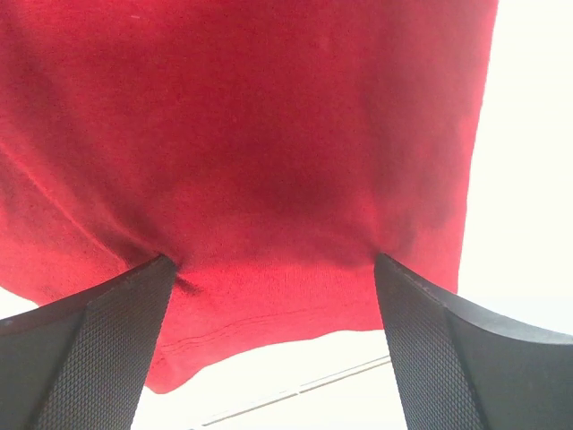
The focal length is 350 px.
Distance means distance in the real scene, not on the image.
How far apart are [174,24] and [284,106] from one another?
36 mm

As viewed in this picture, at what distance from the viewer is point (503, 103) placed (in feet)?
0.373

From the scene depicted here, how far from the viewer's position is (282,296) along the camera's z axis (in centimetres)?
15.5

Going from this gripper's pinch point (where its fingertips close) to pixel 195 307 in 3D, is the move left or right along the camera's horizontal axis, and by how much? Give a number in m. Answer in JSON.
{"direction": "left", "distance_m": 0.033}

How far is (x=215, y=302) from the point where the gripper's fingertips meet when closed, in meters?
0.031

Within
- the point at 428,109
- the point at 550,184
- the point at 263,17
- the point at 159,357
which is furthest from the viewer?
the point at 159,357

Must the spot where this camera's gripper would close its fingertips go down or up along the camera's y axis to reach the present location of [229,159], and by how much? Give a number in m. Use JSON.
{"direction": "up", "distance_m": 0.036}

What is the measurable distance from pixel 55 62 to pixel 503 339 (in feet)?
0.392

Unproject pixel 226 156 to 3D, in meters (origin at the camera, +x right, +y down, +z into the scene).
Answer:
(-0.019, -0.020, 0.113)

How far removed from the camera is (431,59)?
102 millimetres

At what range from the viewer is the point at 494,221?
0.155 m

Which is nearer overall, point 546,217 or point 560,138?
point 560,138

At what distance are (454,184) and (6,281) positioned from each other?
17.5cm

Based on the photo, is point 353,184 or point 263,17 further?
point 353,184

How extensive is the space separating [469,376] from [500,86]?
0.089 metres

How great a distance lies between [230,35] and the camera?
90 mm

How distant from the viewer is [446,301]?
0.091 m

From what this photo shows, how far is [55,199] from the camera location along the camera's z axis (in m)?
0.112

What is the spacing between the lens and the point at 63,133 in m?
0.101

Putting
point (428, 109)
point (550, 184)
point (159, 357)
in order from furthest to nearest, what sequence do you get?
point (159, 357) > point (550, 184) > point (428, 109)

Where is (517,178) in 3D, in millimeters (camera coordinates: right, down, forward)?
(91, -16, 138)

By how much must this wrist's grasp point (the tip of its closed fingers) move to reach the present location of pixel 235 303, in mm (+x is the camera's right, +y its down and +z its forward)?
(-16, 20, 4)

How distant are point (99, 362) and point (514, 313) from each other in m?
0.233

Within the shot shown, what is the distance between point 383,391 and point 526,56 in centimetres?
25.7

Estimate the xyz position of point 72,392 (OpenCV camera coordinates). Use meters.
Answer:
(-0.048, 0.039, 0.078)

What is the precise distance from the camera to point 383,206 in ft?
0.429

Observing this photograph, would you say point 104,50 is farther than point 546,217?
No
